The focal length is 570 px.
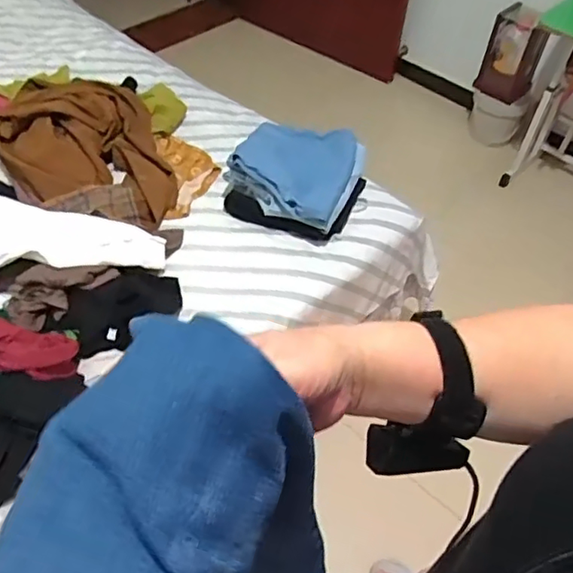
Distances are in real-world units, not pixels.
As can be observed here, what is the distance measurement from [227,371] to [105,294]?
867mm

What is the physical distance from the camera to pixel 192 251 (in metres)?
1.225

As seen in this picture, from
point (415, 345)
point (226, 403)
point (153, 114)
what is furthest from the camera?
point (153, 114)

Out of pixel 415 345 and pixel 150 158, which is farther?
pixel 150 158

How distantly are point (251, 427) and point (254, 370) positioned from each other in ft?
0.094

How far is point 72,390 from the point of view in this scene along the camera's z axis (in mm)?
1013

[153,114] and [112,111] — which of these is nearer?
[112,111]

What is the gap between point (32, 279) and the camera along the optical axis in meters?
1.056

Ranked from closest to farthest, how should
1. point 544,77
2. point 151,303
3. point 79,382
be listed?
1. point 79,382
2. point 151,303
3. point 544,77

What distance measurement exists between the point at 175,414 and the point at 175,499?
0.039 meters

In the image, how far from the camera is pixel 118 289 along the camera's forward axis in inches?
43.37

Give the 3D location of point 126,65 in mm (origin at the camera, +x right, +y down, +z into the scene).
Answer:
(-463, -638, 1689)

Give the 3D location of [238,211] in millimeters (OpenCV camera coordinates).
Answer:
(-109, -170, 1311)

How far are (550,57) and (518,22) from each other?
341 millimetres

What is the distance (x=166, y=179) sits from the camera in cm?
129.3

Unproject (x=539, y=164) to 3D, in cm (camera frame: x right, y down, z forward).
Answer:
(111.2, -53.5, 248.4)

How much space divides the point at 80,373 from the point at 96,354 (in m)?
0.045

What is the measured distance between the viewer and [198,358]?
11.20 inches

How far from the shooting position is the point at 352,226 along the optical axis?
1306mm

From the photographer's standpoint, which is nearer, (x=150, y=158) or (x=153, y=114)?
(x=150, y=158)

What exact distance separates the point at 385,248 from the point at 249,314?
0.371 metres

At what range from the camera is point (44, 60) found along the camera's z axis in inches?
67.72

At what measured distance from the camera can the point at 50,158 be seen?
1247 mm
